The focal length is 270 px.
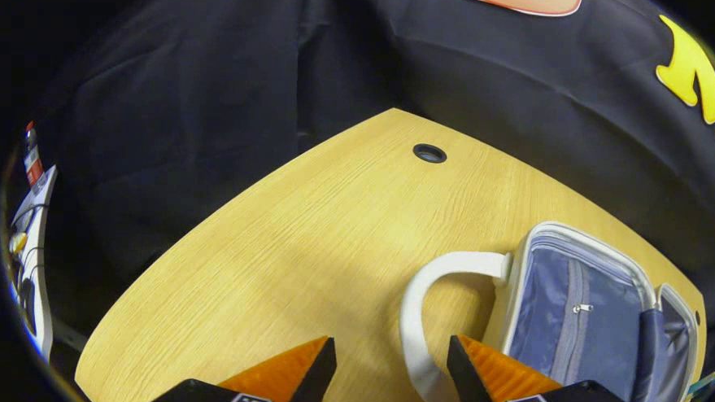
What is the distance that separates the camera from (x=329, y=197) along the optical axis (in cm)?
25.5

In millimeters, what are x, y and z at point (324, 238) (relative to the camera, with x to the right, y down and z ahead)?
(-28, 35, 217)

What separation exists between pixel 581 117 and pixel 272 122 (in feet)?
1.766

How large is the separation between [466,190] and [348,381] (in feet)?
0.836

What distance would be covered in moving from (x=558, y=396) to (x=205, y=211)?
0.572 meters

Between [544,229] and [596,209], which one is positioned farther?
[596,209]

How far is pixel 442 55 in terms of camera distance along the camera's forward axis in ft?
1.162

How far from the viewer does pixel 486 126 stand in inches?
15.38

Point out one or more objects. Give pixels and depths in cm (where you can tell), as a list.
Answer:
- suitcase handle (411, 320)
- wooden counter (272, 263): 19.4 cm

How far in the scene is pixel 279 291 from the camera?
175 millimetres

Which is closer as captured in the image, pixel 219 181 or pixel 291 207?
pixel 291 207

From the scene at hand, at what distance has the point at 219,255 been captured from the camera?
7.62 inches

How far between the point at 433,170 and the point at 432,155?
1.59 inches

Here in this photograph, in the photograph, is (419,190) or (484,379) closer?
(484,379)

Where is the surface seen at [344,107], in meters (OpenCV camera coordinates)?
(-0.033, -0.217, 0.500)

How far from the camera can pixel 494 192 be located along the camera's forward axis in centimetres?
29.1

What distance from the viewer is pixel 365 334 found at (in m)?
0.153

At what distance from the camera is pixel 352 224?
230 mm
